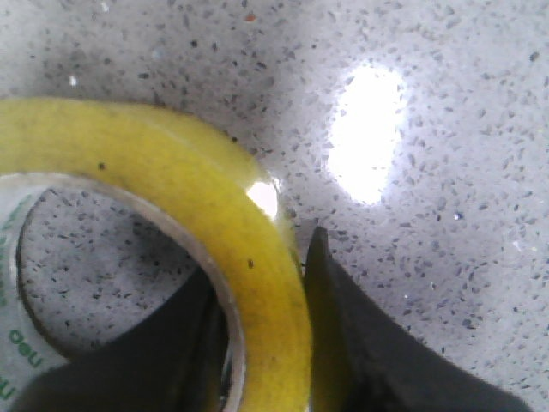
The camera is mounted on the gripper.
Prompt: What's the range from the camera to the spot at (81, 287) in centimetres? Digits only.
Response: 14.3

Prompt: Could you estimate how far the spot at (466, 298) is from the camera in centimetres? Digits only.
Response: 13.7

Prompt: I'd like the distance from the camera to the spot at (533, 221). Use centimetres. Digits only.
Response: 13.2

